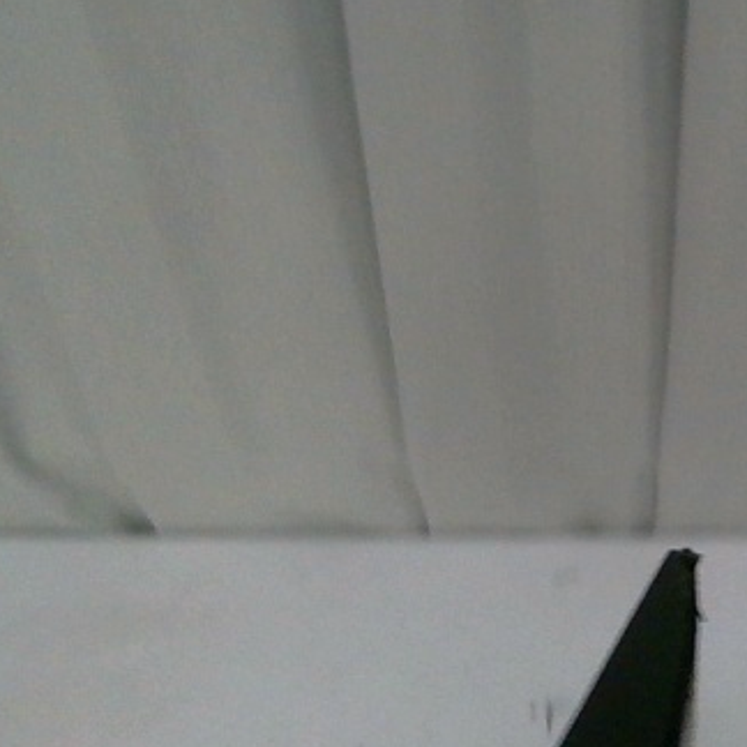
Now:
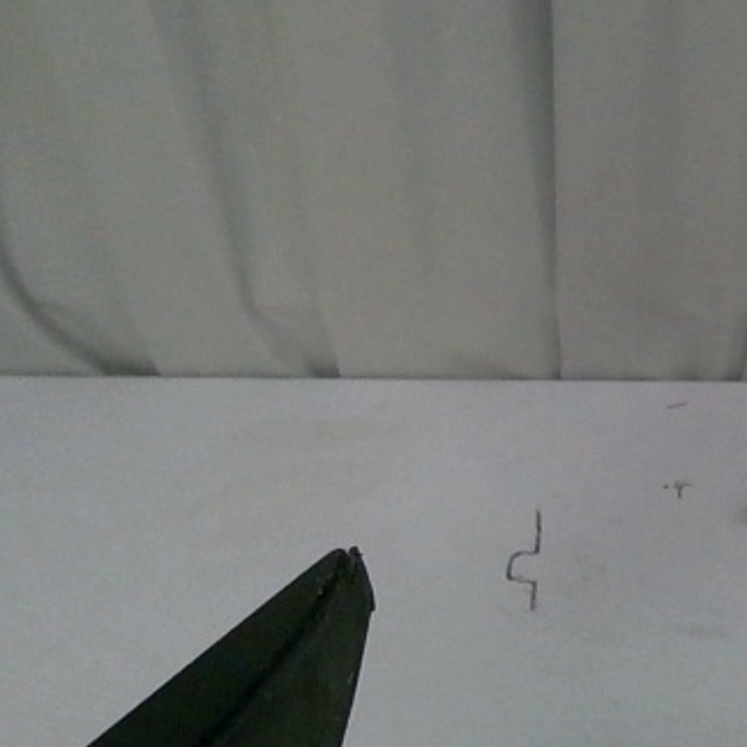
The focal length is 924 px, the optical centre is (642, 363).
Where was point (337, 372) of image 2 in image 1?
[152, 526]
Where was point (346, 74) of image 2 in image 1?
[87, 192]
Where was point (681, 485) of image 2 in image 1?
[551, 707]
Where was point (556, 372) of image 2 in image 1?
[423, 526]
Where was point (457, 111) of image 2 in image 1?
[243, 236]
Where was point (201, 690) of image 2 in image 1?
on the gripper
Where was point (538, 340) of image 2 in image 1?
[389, 498]
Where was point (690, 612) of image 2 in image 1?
out of view
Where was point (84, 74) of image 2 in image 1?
out of view
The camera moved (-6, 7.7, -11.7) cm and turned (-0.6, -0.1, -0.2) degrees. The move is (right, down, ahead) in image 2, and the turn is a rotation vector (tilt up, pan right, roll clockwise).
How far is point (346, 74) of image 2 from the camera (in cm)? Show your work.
Match in image 1: (87, 192)
Lens distortion: small
Without the rotation = (87, 192) rotated by (0.6, 0.1, 0.2) degrees = (89, 180)
Parallax in x = 89 - 346 = -257 px
Pixels from centre = 89 - 642 = -553 px
Depth = (focal length × move right - pixels from centre × move ahead) / parallax = (924 × (-6) - (-553) × (-11.7)) / (-257) = (-5544 - 6470.1) / (-257) = -12014.1 / (-257) = 46.7 cm
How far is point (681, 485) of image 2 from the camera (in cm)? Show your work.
Match in image 1: (551, 707)
Lens distortion: small
Without the rotation = (551, 707) rotated by (0.6, 0.1, 0.2) degrees = (552, 696)
Parallax in y = 696 - 485 = 211 px
Pixels from centre = 696 - 363 = 333 px
Depth = (focal length × move down - pixels from centre × move ahead) / parallax = (924 × 7.7 - 333 × (-11.7)) / 211 = (7114.8 - (-3896.1)) / 211 = 11010.9 / 211 = 52.2 cm
